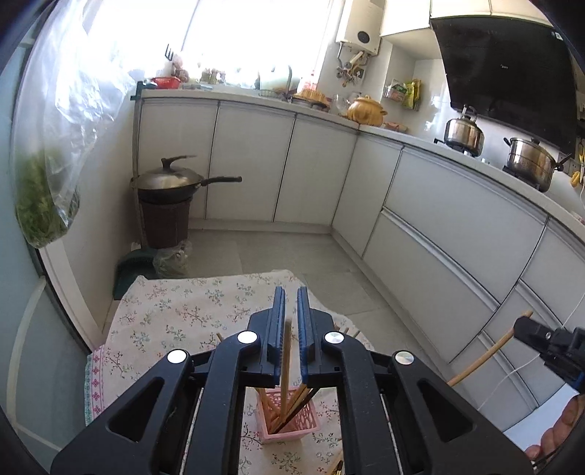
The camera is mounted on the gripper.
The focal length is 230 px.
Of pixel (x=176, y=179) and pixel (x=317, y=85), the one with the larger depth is pixel (x=317, y=85).
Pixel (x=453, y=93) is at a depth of 90.7 cm.
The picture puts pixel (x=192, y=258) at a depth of 103.3 cm.
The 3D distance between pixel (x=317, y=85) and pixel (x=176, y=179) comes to 133.7 cm.
